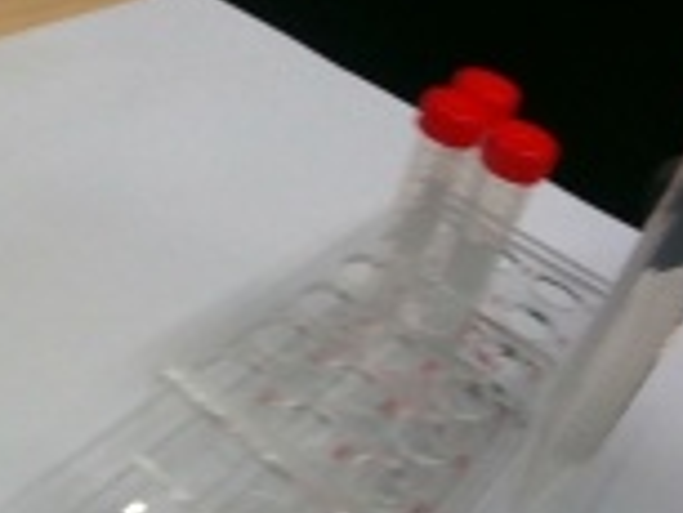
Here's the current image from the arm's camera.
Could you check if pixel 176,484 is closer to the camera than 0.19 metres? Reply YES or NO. NO
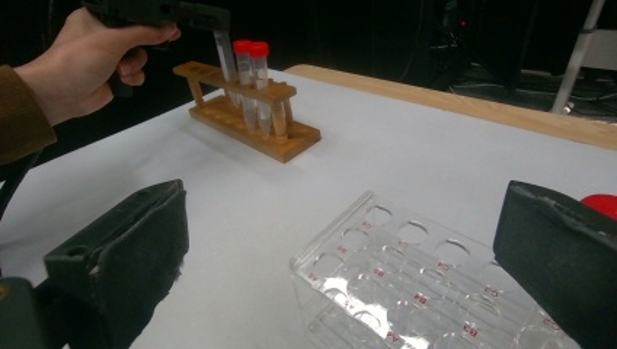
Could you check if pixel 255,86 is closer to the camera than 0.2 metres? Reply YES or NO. NO
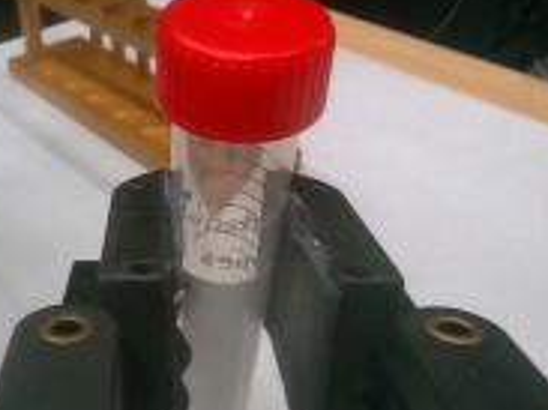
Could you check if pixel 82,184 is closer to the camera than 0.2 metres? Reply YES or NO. NO
